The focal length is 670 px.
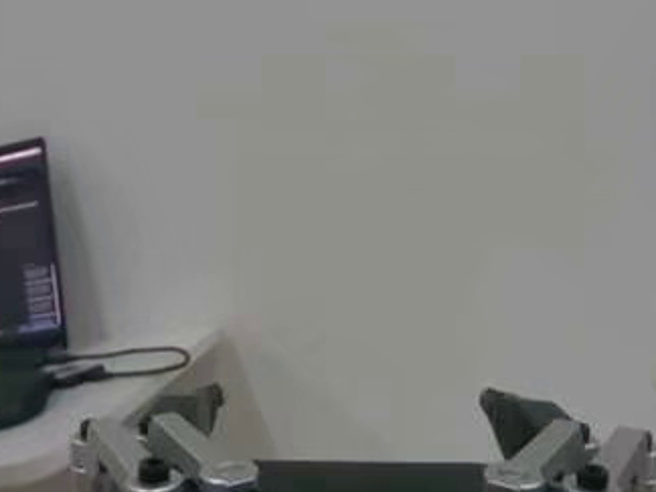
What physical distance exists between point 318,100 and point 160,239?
0.25 meters

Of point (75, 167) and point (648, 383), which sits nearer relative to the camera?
point (648, 383)

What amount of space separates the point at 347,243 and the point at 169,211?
21.8 centimetres

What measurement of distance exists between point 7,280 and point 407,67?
53.1 cm

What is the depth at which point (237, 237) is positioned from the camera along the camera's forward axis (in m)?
0.78

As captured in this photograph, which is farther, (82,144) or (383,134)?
(82,144)

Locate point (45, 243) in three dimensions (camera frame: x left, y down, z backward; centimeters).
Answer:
(33.6, -0.2, -79.1)

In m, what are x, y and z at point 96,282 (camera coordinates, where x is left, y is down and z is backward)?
(0.285, 0.045, -0.819)

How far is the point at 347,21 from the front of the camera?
0.73 meters

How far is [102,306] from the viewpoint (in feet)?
2.69

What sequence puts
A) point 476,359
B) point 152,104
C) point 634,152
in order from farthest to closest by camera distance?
point 152,104
point 476,359
point 634,152

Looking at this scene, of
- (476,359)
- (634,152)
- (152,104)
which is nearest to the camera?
(634,152)

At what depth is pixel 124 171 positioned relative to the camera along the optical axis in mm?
802

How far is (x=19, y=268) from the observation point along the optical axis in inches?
31.33

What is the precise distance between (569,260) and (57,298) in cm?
57.9

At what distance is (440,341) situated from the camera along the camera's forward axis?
733mm

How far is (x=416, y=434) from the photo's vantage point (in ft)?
2.44

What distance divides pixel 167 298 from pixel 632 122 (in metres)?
0.55

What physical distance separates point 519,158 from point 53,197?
1.824ft

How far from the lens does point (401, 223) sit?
2.406ft

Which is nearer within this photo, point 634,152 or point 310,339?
point 634,152

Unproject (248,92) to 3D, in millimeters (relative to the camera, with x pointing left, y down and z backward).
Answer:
(91, -175, -762)

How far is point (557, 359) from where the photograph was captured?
2.320 feet
